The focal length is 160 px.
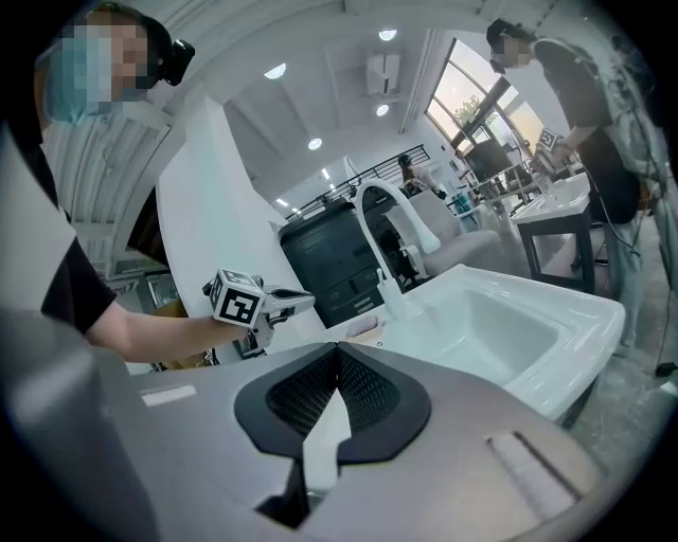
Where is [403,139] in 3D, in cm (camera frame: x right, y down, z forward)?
(237.4, -473.4, 484.9)

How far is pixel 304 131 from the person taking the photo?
4.446 metres

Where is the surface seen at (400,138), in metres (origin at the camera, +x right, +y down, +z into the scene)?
(2.293, -4.770, 4.846)

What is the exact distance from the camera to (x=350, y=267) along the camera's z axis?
2.888 feet

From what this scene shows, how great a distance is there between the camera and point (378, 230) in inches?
51.55

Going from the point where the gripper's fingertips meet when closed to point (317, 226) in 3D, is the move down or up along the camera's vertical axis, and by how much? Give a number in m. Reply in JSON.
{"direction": "up", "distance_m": 0.273}

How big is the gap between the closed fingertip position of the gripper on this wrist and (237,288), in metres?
0.179

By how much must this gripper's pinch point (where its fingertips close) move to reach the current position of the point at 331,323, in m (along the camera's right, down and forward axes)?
(-0.042, 0.273, 0.757)

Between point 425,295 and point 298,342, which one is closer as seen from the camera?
point 425,295

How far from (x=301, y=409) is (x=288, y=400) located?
1.5 cm

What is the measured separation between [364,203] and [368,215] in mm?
99

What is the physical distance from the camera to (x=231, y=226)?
58.9cm

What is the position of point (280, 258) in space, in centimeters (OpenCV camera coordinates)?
(-29.4, -3.2, 76.1)

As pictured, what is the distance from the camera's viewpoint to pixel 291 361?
78 mm

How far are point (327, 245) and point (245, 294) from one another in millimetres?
684

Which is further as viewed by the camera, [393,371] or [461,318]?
[461,318]

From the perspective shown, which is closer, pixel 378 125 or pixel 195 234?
pixel 195 234

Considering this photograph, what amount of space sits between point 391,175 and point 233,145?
18.516 feet

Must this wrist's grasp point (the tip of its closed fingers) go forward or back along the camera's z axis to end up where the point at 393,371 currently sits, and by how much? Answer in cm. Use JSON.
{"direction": "back", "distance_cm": 3.9}

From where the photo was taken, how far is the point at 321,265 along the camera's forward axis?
0.876 metres

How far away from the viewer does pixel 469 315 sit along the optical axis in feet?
1.147

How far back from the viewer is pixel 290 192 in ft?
17.608

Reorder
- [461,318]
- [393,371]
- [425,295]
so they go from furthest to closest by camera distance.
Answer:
[425,295] → [461,318] → [393,371]

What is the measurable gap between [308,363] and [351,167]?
635.1 cm

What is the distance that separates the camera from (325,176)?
5.337 meters

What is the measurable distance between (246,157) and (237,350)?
5734 mm

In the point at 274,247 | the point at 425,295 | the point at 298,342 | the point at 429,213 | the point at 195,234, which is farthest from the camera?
the point at 429,213
